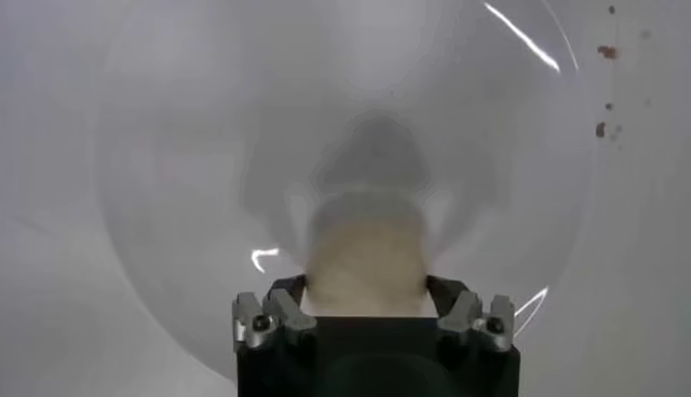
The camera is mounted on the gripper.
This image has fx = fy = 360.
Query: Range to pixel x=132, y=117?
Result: 21.7 centimetres
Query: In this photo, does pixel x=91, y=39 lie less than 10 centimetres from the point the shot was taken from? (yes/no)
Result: no
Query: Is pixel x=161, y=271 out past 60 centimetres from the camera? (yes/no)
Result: no
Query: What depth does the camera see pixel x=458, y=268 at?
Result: 25.3 centimetres
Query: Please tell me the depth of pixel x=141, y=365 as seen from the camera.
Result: 24.7 centimetres
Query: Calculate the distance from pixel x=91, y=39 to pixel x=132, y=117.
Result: 6.5 centimetres
